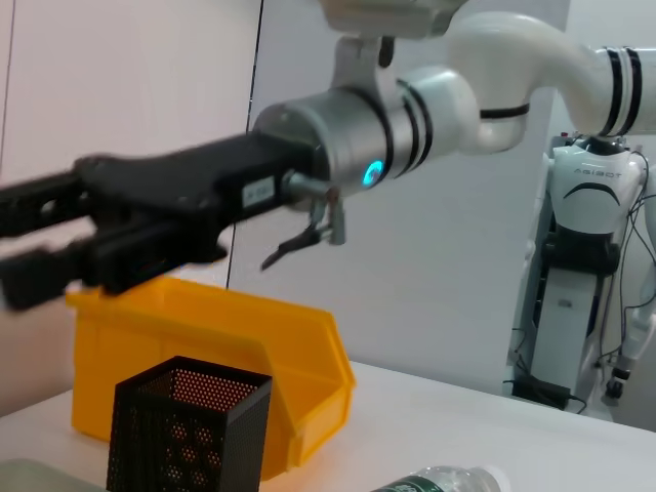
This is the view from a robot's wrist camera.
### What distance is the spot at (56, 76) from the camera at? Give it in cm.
56 cm

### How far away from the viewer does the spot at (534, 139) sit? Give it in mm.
791 mm

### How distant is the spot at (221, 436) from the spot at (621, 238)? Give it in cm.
228 cm

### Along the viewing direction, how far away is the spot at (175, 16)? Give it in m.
0.70 m

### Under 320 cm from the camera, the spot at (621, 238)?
Yes

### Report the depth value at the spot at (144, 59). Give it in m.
0.66 m

